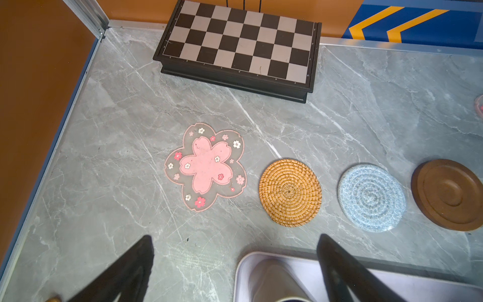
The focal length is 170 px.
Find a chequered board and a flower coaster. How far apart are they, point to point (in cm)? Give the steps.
Chequered board: pixel (259, 43), depth ~ 34.0 cm
Flower coaster: pixel (202, 166), depth ~ 31.5 cm
Difference in the image plane ~ 25.4 cm
Depth difference = 34.0 - 31.5 = 2.5 cm
Distance = sqrt(difference in the image plane**2 + depth difference**2) = sqrt(25.4**2 + 2.5**2) = 25.5 cm
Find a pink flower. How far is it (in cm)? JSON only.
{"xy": [200, 201], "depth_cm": 29.7}
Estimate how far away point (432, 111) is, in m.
0.33
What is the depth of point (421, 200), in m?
0.28
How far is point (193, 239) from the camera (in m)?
0.28
